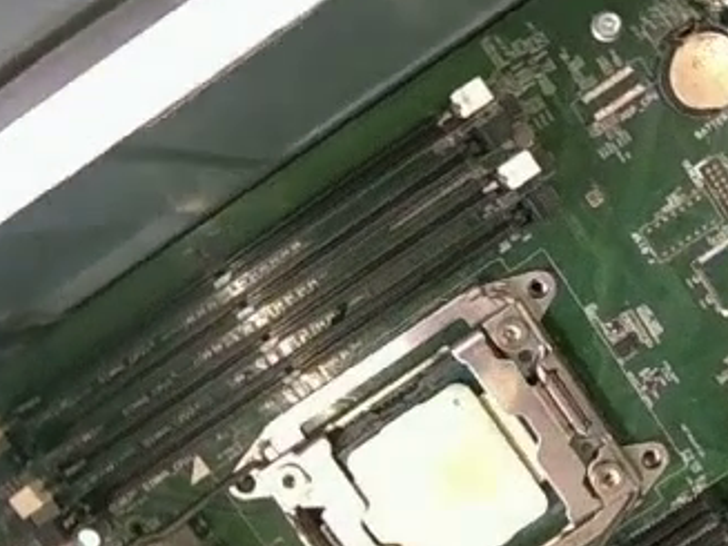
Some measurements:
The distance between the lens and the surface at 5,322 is twenty-two centimetres.
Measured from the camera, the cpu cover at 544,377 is twenty-three centimetres away.
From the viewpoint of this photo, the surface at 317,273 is twenty-four centimetres away.
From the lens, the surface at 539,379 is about twenty-three centimetres away.
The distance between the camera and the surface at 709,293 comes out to twenty-three centimetres.
